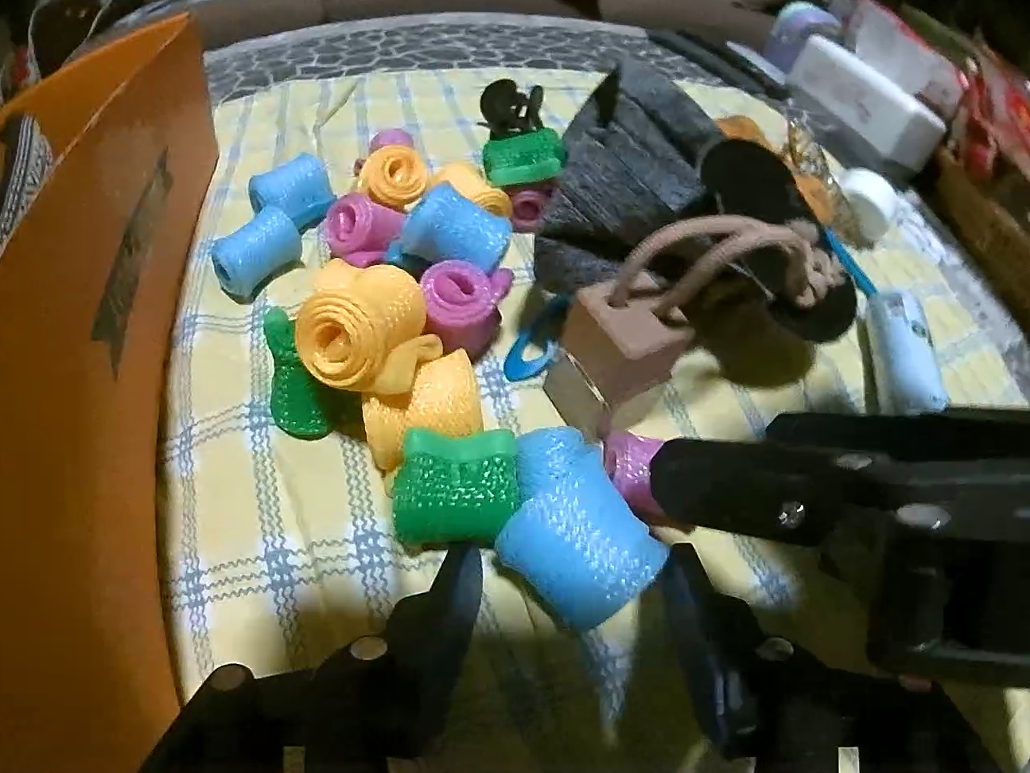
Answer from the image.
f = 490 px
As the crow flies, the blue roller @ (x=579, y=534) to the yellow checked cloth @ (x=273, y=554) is 3.1 inches.
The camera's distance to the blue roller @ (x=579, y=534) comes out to 4.2 inches.
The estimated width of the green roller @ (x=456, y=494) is 1.2 inches.
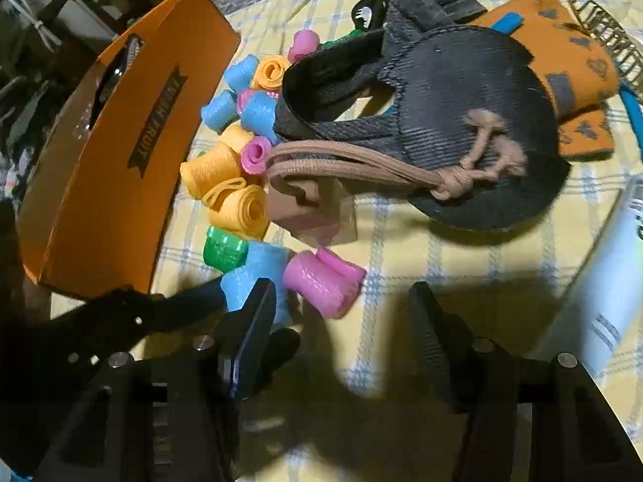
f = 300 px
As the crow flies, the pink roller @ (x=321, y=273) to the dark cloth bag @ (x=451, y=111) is 3.5 inches.
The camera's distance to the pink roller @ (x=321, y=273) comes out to 5.4 inches.
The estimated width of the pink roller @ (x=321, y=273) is 1.4 inches.
